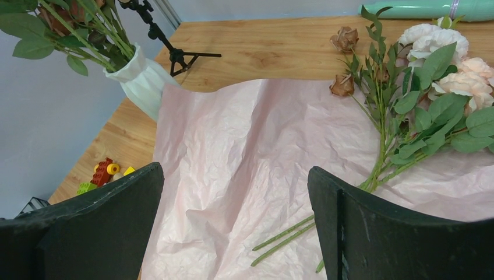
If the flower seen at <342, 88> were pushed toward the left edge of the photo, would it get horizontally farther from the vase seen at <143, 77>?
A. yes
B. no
B. no
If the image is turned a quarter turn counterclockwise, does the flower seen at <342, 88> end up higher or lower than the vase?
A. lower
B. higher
B. higher
